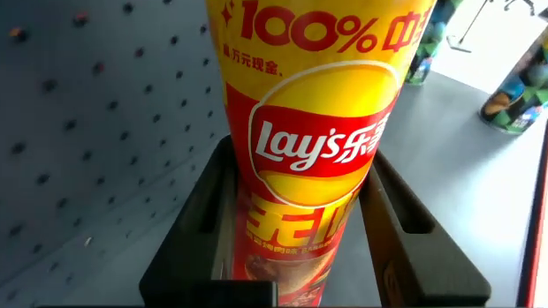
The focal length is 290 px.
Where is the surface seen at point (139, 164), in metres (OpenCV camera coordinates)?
(-0.114, 0.009, 0.248)

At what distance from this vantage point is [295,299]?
128 mm

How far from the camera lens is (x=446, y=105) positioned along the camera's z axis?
468 millimetres

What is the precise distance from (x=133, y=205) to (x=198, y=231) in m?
0.215

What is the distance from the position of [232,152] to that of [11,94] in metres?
0.147

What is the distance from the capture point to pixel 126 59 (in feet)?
0.660

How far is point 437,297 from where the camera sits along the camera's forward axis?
0.060 meters

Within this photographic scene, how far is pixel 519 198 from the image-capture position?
13.03 inches

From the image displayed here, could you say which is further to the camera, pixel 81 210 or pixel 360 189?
pixel 81 210

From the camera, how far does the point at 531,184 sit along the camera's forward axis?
1.142 feet

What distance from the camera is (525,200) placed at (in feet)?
1.076

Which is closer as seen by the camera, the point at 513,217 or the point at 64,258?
the point at 64,258

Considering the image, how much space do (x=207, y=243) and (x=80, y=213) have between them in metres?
0.204

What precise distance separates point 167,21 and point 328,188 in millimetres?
187

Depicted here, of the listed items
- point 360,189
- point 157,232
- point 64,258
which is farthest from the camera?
point 157,232

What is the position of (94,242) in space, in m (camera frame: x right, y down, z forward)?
(-0.152, 0.075, 0.245)

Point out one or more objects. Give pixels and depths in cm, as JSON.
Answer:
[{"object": "can", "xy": [311, 145], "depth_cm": 7.4}]

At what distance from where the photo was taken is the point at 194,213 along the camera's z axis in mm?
80
